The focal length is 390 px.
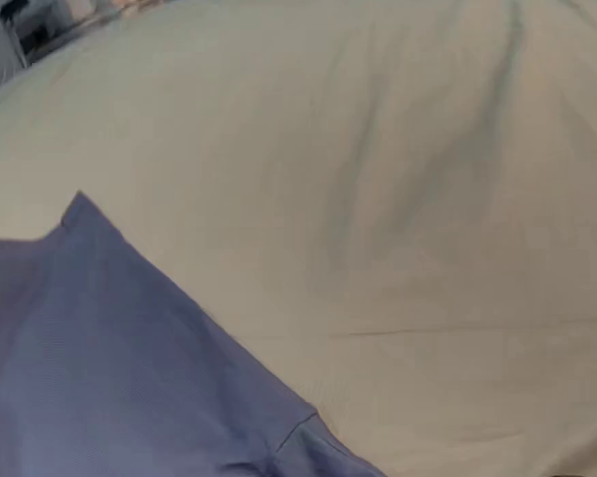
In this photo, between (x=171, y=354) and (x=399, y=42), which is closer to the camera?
(x=171, y=354)

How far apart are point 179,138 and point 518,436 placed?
0.23 meters

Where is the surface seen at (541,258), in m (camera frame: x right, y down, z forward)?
(0.082, 0.004, 0.114)

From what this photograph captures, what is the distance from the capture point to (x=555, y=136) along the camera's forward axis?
0.513 feet

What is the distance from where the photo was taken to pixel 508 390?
8.9 cm

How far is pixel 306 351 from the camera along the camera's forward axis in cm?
11.5

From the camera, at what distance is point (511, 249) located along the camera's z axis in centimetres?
12.0

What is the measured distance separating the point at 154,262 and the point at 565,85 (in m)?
0.24

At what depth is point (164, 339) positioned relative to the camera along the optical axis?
0.467 ft

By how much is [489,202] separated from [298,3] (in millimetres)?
372

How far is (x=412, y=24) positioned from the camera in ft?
0.93

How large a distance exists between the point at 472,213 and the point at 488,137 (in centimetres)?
5.4

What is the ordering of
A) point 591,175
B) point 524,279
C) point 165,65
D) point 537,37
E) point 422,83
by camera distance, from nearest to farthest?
point 524,279
point 591,175
point 422,83
point 537,37
point 165,65

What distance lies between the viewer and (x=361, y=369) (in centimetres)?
10.7

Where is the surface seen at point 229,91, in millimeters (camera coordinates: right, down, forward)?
(-50, -99, 256)

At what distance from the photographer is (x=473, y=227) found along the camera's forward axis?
13.0cm

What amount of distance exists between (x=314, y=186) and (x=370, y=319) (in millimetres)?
69

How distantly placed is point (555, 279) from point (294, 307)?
3.48 inches

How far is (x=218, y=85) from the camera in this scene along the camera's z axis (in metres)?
0.27

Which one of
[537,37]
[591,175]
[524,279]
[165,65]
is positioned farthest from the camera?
[165,65]

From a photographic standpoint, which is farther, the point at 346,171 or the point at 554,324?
the point at 346,171

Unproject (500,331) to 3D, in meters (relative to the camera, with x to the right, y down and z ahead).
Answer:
(0.060, 0.027, 0.101)

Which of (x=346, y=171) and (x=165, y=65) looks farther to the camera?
(x=165, y=65)
